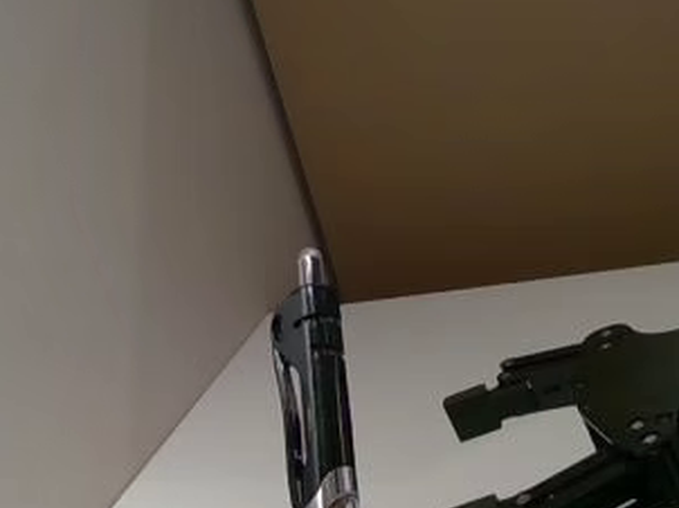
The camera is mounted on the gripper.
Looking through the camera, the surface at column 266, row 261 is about 35.8 inches away.
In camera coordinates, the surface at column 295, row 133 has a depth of 36.9 inches.
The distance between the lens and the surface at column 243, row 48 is 35.9 inches.
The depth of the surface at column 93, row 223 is 26.0 inches.
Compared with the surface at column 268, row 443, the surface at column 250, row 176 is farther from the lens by 9.3 inches.
